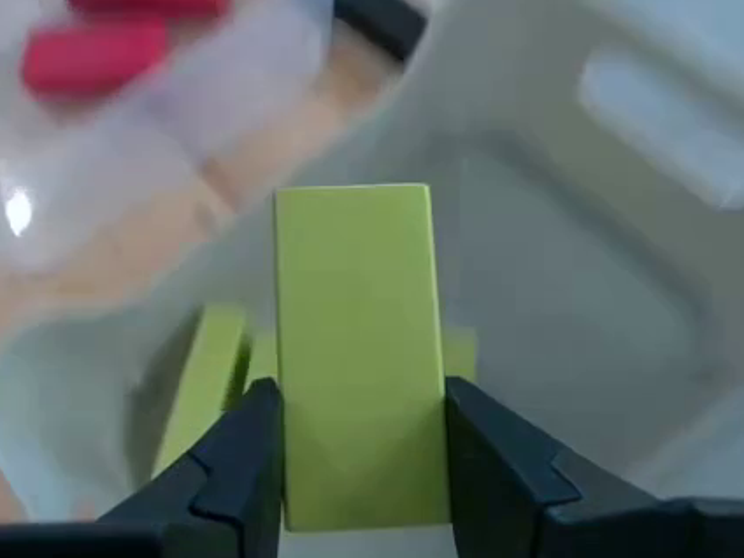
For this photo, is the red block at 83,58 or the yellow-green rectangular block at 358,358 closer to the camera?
The yellow-green rectangular block.
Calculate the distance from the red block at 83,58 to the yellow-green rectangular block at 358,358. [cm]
Approximately 21.8 cm.
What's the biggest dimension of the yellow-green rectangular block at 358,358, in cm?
Approximately 6.0 cm.
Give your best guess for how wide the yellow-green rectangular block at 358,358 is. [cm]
Approximately 2.9 cm.
